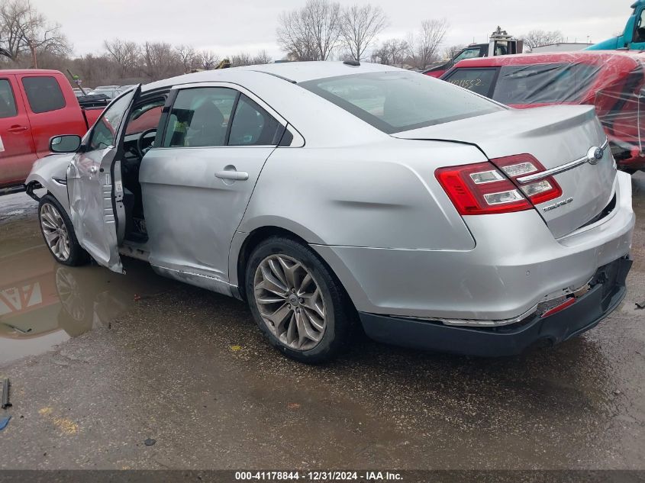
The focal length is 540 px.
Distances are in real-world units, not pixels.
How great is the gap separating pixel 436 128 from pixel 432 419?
4.66 ft

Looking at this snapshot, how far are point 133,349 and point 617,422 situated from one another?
272cm

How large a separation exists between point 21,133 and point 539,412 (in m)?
6.89

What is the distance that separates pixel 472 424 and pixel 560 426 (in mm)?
385

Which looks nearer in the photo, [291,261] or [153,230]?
[291,261]

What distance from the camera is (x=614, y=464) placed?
2193 millimetres

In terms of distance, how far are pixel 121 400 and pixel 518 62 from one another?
582cm

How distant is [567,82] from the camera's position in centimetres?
616

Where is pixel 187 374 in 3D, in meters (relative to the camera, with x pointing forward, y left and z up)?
(3.11, 0.77, -0.76)

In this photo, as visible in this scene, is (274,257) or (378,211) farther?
(274,257)

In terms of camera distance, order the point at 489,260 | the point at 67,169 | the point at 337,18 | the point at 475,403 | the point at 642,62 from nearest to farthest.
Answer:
1. the point at 489,260
2. the point at 475,403
3. the point at 67,169
4. the point at 642,62
5. the point at 337,18

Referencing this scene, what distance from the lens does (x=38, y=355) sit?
11.3 ft

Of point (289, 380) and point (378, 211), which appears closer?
point (378, 211)

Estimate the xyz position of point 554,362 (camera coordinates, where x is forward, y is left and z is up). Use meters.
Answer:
(2.98, -1.28, -0.66)

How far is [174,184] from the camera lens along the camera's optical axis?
11.5 ft

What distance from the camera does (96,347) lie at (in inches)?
138

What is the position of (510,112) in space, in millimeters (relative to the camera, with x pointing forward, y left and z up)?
(3176, -1100, 756)

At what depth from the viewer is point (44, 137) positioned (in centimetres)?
711

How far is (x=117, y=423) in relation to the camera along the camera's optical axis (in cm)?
267

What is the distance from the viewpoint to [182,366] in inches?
126

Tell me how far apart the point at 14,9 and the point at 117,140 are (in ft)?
249

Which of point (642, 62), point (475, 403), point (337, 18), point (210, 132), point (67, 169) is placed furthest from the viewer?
point (337, 18)

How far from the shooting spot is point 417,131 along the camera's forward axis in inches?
105
